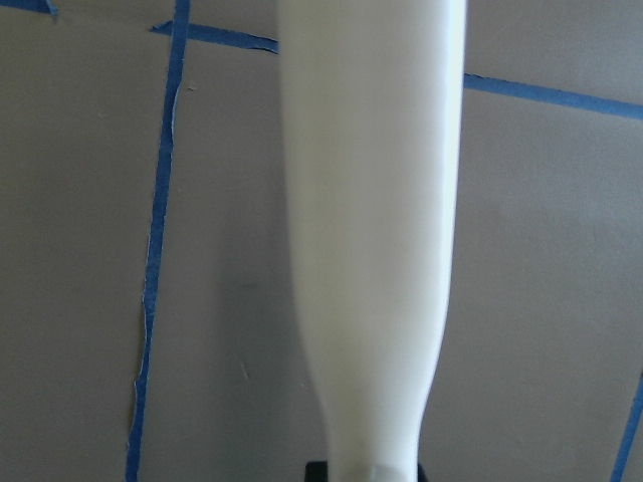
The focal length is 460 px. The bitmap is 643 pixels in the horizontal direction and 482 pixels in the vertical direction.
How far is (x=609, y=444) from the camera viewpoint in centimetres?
39.5

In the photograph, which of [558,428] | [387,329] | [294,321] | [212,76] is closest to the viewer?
[387,329]

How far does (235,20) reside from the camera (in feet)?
1.035

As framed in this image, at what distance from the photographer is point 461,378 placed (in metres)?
0.375

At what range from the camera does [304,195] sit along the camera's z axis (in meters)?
0.140

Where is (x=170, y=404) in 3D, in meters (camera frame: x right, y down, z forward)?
(-0.119, 0.129, 0.363)

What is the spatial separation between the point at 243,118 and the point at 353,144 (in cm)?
21.5

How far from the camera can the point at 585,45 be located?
13.15 inches

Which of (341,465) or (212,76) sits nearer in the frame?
(341,465)

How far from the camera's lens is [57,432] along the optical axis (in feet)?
1.182

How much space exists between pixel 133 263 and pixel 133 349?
68 millimetres

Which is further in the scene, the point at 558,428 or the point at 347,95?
the point at 558,428

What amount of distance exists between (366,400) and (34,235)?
0.991 feet

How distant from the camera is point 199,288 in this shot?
348 mm

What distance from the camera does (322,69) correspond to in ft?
0.445

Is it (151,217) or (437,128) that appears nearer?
(437,128)

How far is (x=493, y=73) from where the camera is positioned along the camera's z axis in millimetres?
333

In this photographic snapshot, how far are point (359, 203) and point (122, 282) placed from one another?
0.269m

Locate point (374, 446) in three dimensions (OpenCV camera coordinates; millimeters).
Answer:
(14, 58, 131)

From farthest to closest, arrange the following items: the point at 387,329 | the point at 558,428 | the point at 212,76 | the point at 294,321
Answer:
the point at 558,428 > the point at 294,321 > the point at 212,76 > the point at 387,329

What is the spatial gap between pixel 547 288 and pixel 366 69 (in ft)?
0.985

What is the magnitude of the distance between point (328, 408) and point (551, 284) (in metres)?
0.290

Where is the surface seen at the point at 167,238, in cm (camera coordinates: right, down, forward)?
(-11.4, -0.1, 33.9)
